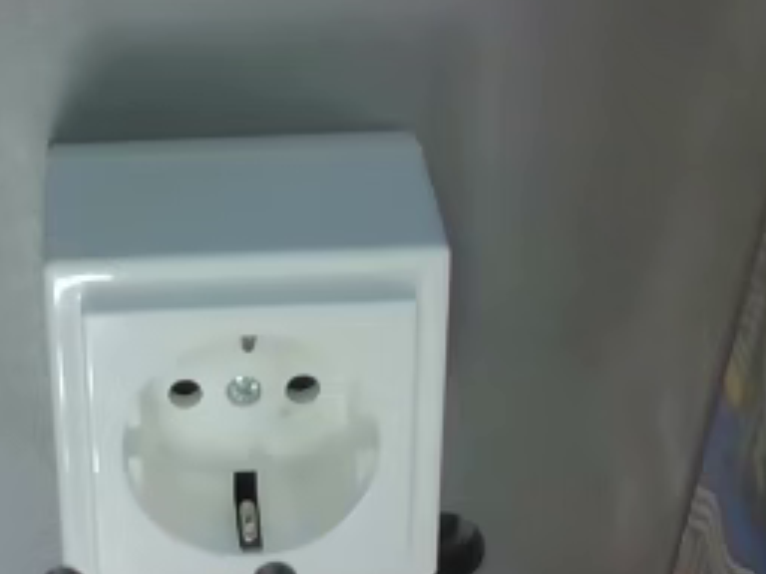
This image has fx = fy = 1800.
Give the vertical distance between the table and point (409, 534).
47 millimeters
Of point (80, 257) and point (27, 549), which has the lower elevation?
Point (27, 549)
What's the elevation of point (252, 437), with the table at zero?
34 millimeters
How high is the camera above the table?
288 millimeters
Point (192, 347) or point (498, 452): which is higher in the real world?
Point (192, 347)
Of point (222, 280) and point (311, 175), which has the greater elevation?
Point (222, 280)
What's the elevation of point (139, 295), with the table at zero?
46 millimeters
